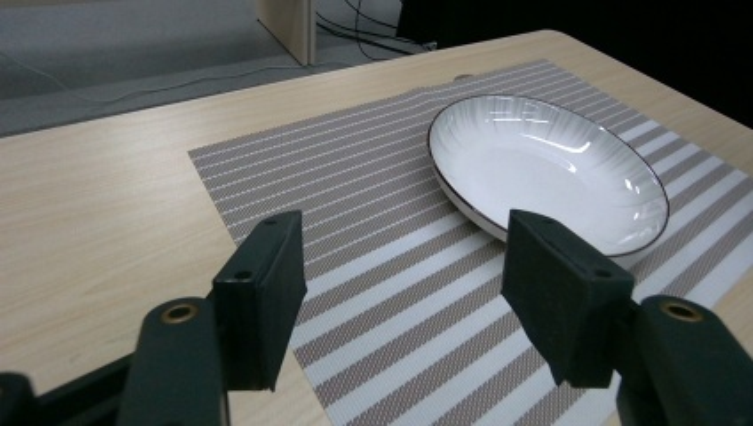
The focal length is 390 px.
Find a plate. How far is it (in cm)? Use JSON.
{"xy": [524, 157], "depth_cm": 34.6}
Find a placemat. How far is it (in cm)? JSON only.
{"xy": [416, 355], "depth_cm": 21.3}
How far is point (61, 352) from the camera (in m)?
0.191
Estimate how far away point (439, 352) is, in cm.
21.6
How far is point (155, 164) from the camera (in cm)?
28.7
